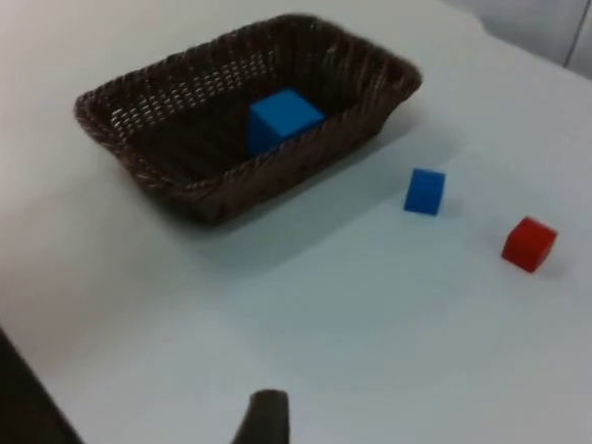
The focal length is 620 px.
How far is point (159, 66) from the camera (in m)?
0.606
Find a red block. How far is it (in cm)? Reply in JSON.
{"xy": [528, 244], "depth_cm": 50.6}
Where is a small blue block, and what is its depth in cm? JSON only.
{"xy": [423, 193], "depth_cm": 55.1}
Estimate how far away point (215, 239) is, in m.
0.541
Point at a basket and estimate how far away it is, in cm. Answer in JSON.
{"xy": [196, 195], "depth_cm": 48.2}
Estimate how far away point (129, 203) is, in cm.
57.1
